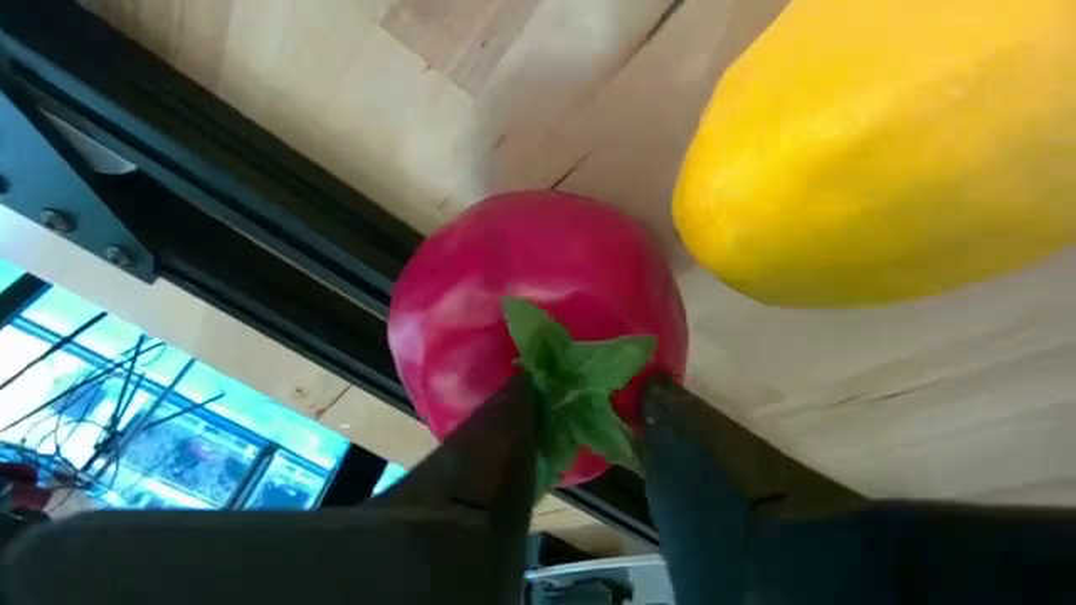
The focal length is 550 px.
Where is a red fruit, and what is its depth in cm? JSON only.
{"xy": [543, 246], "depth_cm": 10.9}
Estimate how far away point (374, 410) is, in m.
0.275
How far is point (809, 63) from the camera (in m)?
0.074
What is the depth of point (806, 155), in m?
0.072
